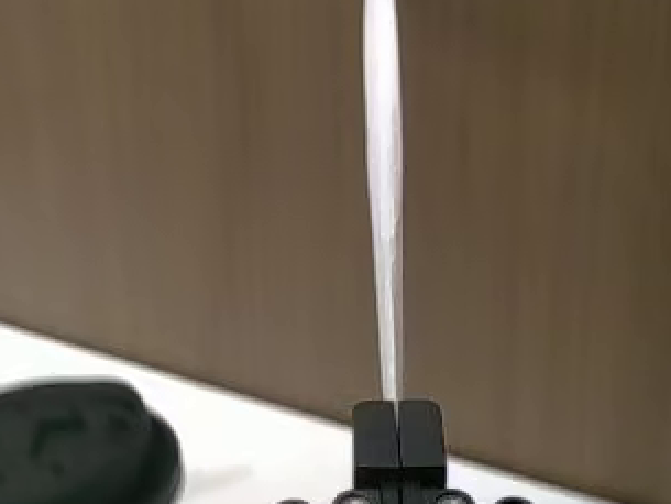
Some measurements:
Prompt: How far does the camera sit from the point at (625, 346), in centimeters? Format: JSON
Response: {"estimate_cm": 39.8}

Prompt: I want to know how far the point at (361, 194) is from the camera. Report lengths in centimeters. Format: JSON
Response: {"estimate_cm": 42.5}

Prompt: Estimate the distance from the camera to the point at (67, 166). Report lengths in centimeters. Format: JSON
Response: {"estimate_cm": 50.5}

Prompt: Next: the point at (3, 252) or the point at (491, 183), which is closer to the camera? Format: JSON
Response: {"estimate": "point at (491, 183)"}

Prompt: Which one is more in the foreground, the point at (504, 421) or the point at (540, 82)? Format: JSON
Response: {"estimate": "point at (540, 82)"}

Prompt: How far is the point at (625, 346) away from the point at (67, 166), in centimeters? Format: JSON
Response: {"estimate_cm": 32.3}

